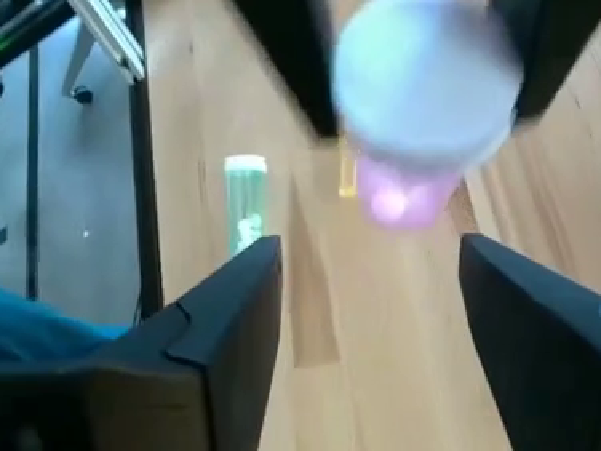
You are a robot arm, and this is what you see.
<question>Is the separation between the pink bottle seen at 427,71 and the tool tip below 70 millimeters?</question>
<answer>yes</answer>
